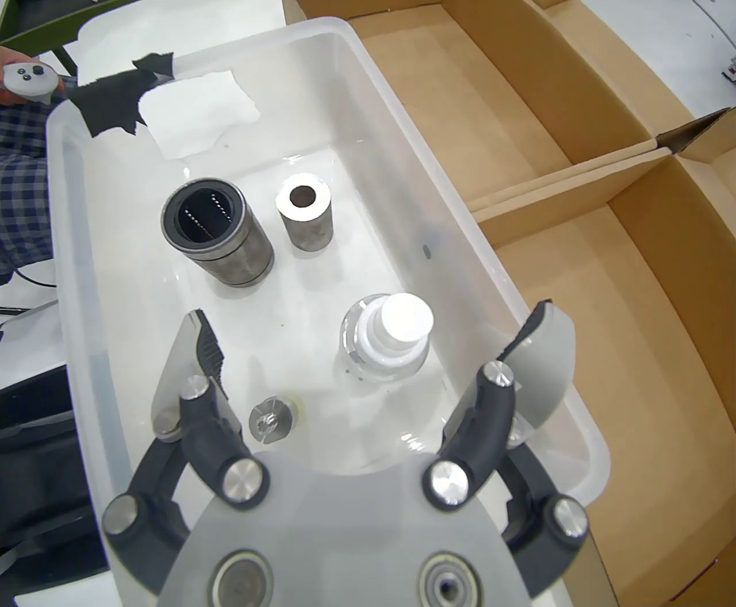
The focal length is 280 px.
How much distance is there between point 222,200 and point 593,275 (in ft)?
0.984

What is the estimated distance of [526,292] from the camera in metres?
0.222

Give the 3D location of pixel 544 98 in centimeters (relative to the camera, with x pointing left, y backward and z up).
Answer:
(-19.1, -25.9, 19.6)

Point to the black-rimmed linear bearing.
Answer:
[215, 238]

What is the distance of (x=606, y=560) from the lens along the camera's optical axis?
166 mm

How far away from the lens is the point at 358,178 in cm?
24.4

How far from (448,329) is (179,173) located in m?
0.247

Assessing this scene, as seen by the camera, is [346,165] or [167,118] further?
[346,165]

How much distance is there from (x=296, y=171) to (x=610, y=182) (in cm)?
25.9

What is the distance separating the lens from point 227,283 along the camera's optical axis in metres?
0.212

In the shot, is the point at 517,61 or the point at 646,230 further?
the point at 517,61

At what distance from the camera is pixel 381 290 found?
22.4 centimetres

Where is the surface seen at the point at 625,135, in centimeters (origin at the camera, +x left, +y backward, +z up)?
(-22.6, -20.7, 13.1)

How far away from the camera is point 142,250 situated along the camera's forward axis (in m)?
0.226

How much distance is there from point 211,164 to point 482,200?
0.710ft

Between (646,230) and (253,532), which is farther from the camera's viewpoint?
(646,230)

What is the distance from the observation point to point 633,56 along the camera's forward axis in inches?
12.95

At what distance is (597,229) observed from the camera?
240mm

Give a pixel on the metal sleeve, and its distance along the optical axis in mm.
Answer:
(305, 219), 184 mm
